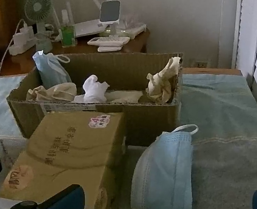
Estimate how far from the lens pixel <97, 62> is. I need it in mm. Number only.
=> 411
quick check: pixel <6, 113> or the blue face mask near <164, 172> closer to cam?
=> blue face mask near <164, 172>
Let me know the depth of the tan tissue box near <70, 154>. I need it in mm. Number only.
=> 228
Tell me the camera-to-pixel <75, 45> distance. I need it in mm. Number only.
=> 867
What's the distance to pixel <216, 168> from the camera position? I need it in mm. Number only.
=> 260
